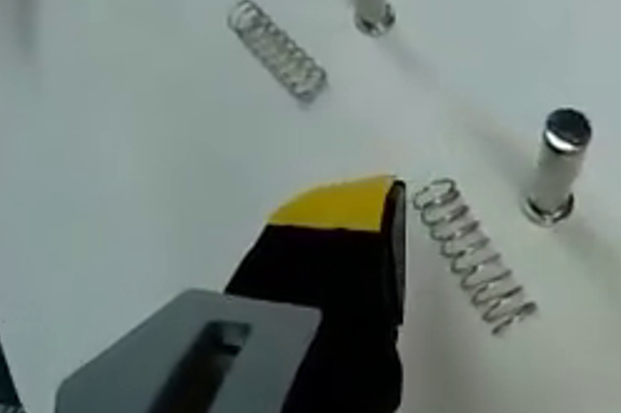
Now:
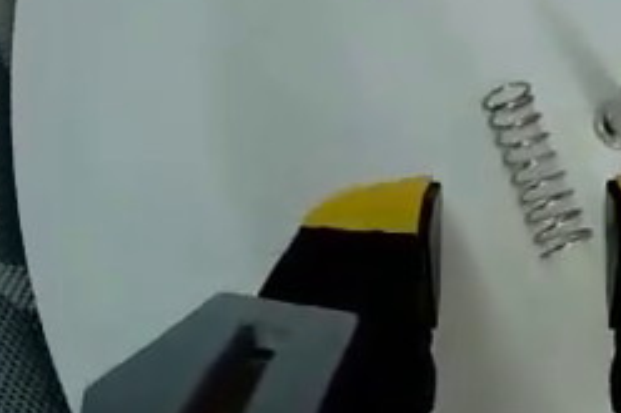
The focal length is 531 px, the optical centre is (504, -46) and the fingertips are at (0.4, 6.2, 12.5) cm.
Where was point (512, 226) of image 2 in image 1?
[460, 306]
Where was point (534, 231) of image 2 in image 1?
[481, 310]
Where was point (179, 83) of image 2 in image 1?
[130, 216]
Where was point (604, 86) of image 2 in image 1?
[523, 171]
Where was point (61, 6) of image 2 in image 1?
[10, 150]
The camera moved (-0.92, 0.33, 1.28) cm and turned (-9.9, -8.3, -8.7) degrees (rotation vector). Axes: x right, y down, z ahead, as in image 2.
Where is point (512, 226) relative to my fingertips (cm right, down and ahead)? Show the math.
In image 1: (460, 306)
Lens distortion: too large to triangulate
Depth ≈ 13.6 cm
Right of the camera ≈ 0.2 cm
Down from the camera ≈ 7.7 cm
From the fingertips = (right, down, depth) - fingertips = (0.2, 7.7, 13.6) - (0.4, 6.2, 12.5) = (-0.2, 1.5, 1.1) cm
Is that point where the fingertips would close? maybe
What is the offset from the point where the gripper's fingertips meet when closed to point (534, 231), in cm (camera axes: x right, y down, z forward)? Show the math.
In image 1: (481, 310)
Lens distortion: too large to triangulate
Depth ≈ 13.5 cm
Right of the camera ≈ 0.8 cm
Down from the camera ≈ 7.8 cm
From the fingertips = (right, down, depth) - fingertips = (0.8, 7.8, 13.5) - (0.4, 6.2, 12.5) = (0.4, 1.6, 1.0) cm
Is that point where the fingertips would close? maybe
